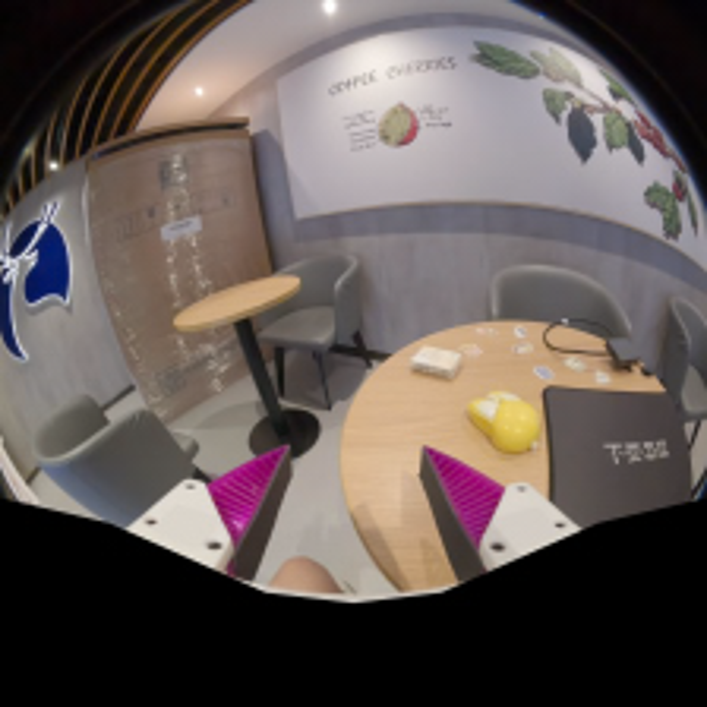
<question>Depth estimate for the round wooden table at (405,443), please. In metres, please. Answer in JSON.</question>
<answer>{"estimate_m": 0.3}</answer>
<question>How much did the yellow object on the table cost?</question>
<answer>I can't tell its price from a photo.</answer>
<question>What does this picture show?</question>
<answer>It shows a seating area with grey chairs, wooden tables holding a few items, and a coffee cherry poster on the wall, seen from behind a two-fingered gripper.</answer>
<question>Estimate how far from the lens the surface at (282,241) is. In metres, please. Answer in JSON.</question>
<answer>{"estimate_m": 1.9}</answer>
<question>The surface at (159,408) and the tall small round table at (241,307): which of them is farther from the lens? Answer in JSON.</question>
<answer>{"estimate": "surface at (159,408)"}</answer>
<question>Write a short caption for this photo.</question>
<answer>A gripper with pink-lined fingers is held beside a round table in a café-style seating area.</answer>
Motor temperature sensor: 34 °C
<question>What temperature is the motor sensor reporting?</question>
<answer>34 °C</answer>
